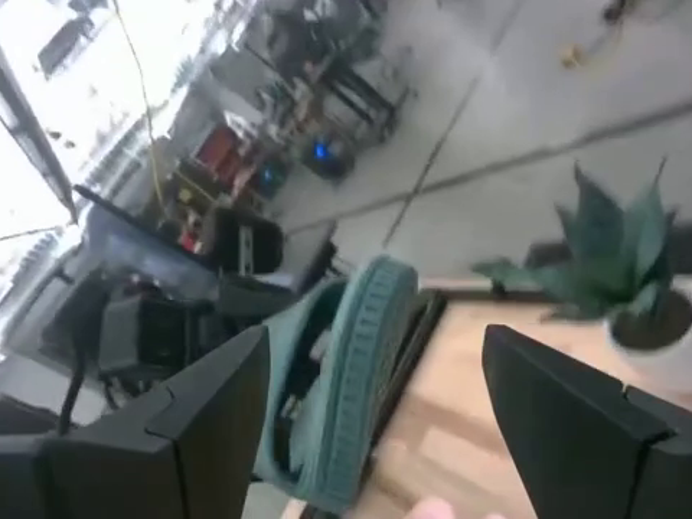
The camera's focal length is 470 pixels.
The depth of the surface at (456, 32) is 5.08 m.
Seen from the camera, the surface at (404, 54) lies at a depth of 5.41 m.
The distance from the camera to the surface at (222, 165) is 4.94 m.
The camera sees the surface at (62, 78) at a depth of 3.86 m.
